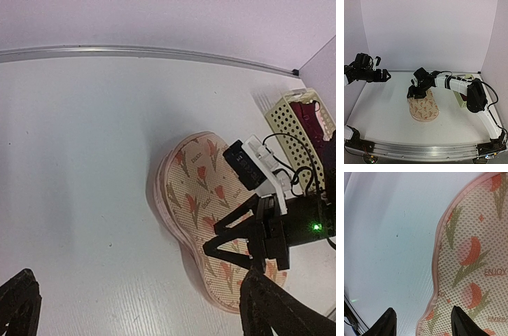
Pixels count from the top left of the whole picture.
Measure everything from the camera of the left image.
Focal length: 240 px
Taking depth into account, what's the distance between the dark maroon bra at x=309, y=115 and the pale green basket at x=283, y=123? 12.3 centimeters
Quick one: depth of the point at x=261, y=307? 8.1 centimeters
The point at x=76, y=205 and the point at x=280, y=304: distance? 31.0 centimeters
